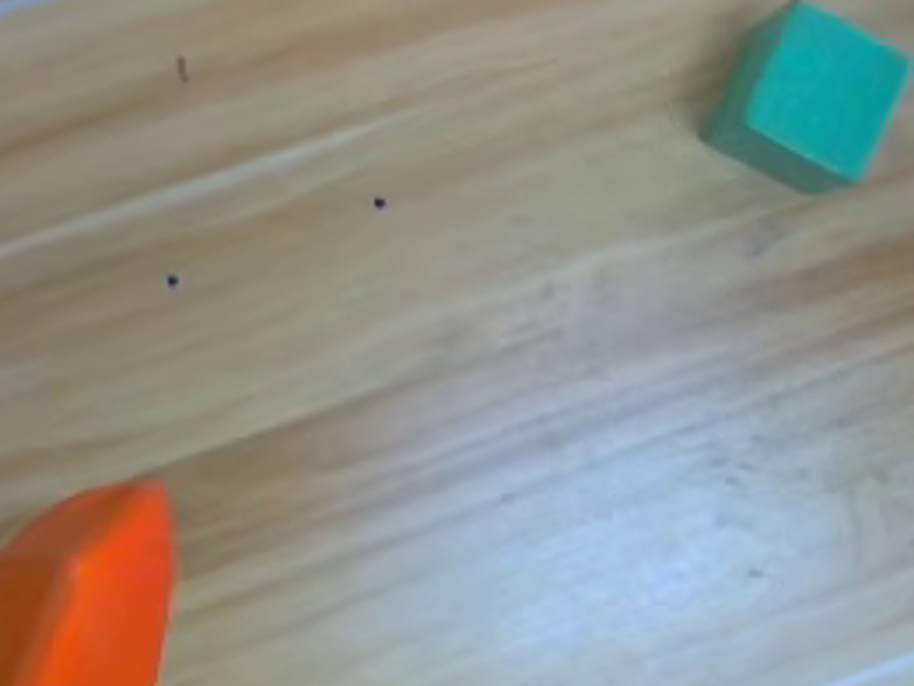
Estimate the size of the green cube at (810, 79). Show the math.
Real size ≈ 5.1 cm
Endpoints: (763, 174), (842, 17)
Size in the image = √((842 − 763)² + (174 − 17)²) = 176 px
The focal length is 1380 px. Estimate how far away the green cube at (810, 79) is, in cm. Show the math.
Depth = focal length × real size ÷ size in the image = 1380 × 5.1 ÷ 176 = 40.0 cm
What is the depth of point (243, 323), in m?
0.42
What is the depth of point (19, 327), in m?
0.41
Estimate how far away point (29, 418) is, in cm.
41.5
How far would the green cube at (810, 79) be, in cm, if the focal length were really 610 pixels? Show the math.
Depth = focal length × real size ÷ size in the image = 610 × 5.1 ÷ 176 = 17.7 cm
